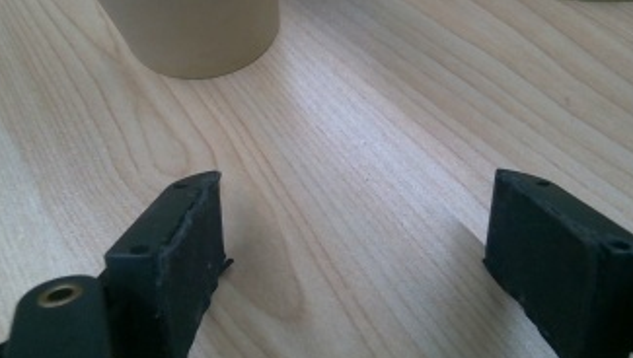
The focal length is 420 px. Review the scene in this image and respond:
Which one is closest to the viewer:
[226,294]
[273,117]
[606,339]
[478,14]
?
[606,339]

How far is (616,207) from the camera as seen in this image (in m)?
0.112

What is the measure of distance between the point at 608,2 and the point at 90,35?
0.185 m

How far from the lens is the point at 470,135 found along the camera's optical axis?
0.406ft

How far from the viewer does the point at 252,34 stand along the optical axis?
0.425ft

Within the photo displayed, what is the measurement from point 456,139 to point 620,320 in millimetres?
68

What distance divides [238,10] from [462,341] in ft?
0.339

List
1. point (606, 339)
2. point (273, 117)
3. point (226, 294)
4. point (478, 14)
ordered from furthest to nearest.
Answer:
point (478, 14) > point (273, 117) > point (226, 294) > point (606, 339)

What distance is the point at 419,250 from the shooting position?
10.7 centimetres

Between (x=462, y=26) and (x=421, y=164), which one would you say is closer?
(x=421, y=164)

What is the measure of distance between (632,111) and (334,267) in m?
0.103

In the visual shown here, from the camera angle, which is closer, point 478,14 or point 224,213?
point 224,213

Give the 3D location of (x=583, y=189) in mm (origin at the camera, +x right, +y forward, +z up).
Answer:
(73, 115, -3)

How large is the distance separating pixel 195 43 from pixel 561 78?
11.4 cm

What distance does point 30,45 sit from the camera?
14.3cm

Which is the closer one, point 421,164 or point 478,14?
point 421,164

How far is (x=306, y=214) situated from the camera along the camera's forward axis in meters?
0.112

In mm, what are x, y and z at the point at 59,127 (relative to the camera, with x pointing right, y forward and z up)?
(-77, 126, 16)

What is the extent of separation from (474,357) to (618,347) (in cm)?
3.5

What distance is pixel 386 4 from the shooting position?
0.151 m

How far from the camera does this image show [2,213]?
0.113 m

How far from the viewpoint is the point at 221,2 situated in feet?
0.369

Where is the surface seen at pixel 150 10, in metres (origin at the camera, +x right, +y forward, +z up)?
(-0.044, 0.110, 0.044)
